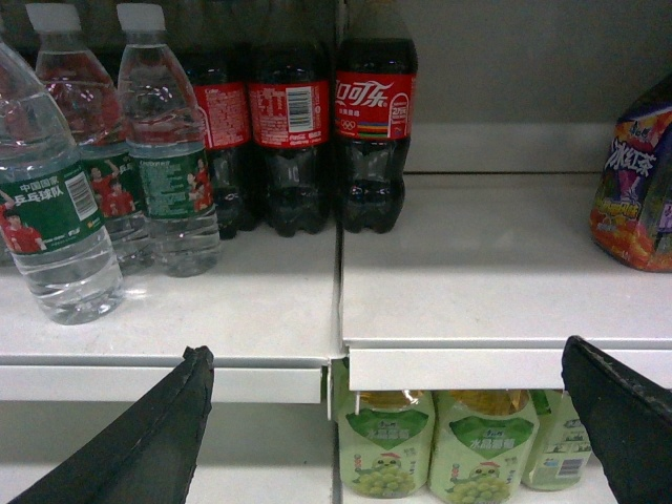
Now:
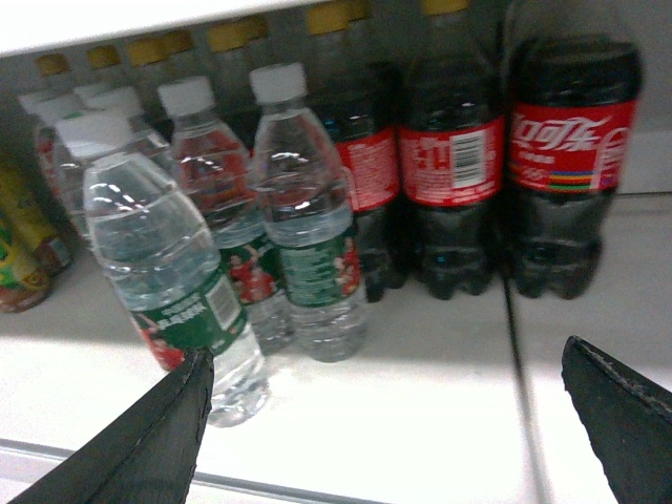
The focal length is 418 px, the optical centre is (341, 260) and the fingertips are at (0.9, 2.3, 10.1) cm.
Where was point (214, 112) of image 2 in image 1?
[82, 40]
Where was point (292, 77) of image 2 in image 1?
[154, 13]
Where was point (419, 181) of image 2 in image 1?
[263, 126]
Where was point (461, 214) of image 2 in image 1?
[296, 156]
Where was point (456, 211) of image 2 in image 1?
[292, 153]
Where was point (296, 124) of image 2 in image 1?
[156, 54]
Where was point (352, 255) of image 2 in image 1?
[203, 176]
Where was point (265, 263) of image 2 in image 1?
[125, 181]
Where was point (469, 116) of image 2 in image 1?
[301, 76]
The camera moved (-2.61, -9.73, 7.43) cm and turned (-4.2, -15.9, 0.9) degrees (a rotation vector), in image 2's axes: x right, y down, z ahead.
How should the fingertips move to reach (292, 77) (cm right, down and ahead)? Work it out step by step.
In image 1: (154, 13)
Lens distortion: small
Without the rotation = (154, 13) rotated by (4.2, 15.9, -0.9) degrees = (272, -6)
Parallax in y = -6 - 77 = -83 px
Pixels from centre = -6 - 260 = -266 px
Depth = (focal length * move down - pixels from centre * move ahead) / parallax = (418 * (-9.73) - (-266) * 7.43) / (-83) = (-4067.14 - (-1976.38)) / (-83) = -2090.76 / (-83) = 25.2 cm
Right of the camera ~ -3.0 cm
Down from the camera ~ -11.2 cm
From the fingertips = (right, down, depth) - fingertips = (-3.0, -11.2, 25.2) - (0.9, 2.3, 10.1) = (-3.9, -13.5, 15.1) cm
Would closing now pinch that exact spot? no
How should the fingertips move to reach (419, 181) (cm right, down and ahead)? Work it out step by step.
In image 1: (263, 126)
Lens distortion: small
Without the rotation = (263, 126) rotated by (4.2, 15.9, -0.9) degrees = (377, 94)
Parallax in y = 94 - 181 = -87 px
Pixels from centre = 94 - 260 = -166 px
Depth = (focal length * move down - pixels from centre * move ahead) / parallax = (418 * (-9.73) - (-166) * 7.43) / (-87) = (-4067.14 - (-1233.38)) / (-87) = -2833.76 / (-87) = 32.6 cm
Right of the camera = (x - centre x) * depth / focal length = (419 - 341) * 32.6 / 418 = 6.1 cm
Down from the camera = (y - centre y) * depth / focal length = (181 - 260) * 32.6 / 418 = -6.2 cm
From the fingertips = (right, down, depth) - fingertips = (6.1, -6.2, 32.6) - (0.9, 2.3, 10.1) = (5.2, -8.5, 22.5) cm
Would closing now pinch that exact spot? no
